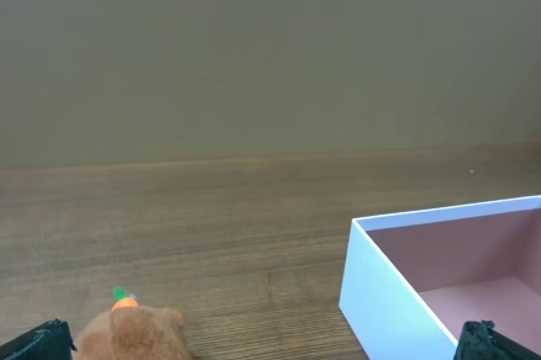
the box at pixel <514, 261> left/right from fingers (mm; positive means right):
234
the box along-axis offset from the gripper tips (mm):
239
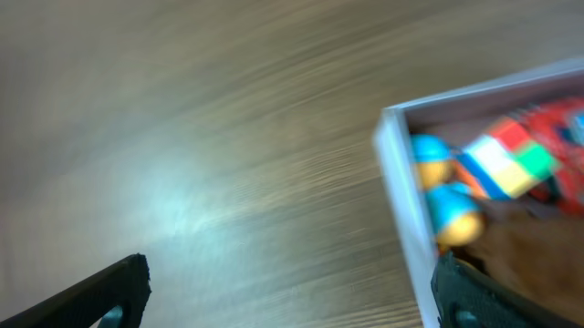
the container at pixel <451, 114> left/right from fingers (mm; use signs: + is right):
145
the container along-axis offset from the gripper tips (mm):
190
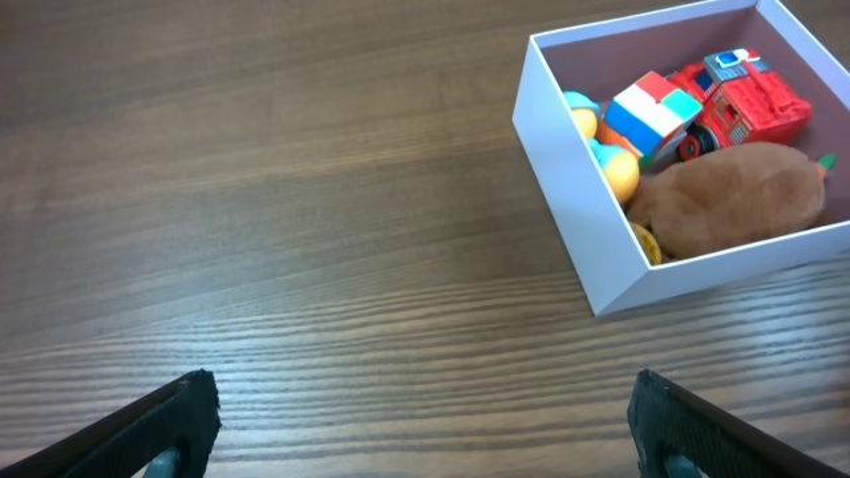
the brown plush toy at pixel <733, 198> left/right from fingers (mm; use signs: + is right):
200
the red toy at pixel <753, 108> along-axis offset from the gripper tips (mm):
242
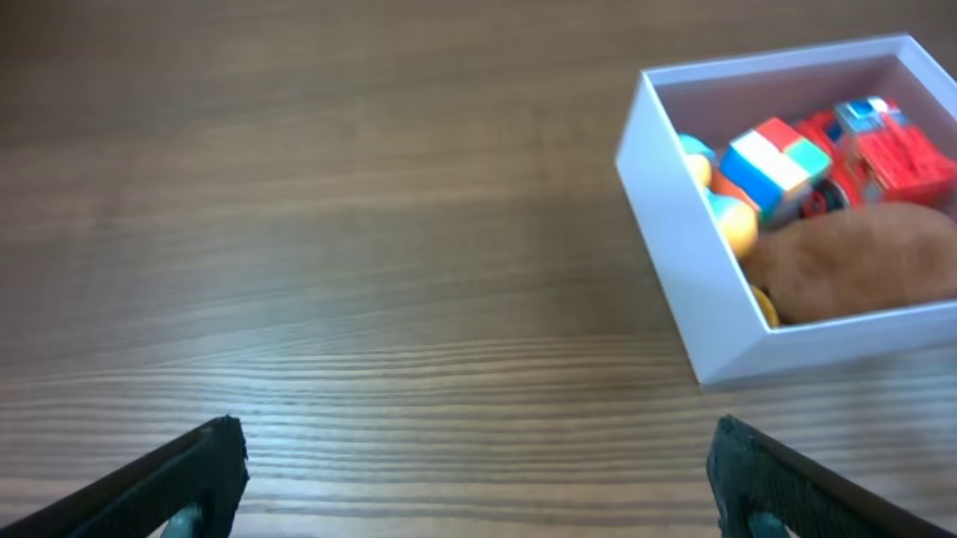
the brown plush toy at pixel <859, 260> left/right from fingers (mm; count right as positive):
221
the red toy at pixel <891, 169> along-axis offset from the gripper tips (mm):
231
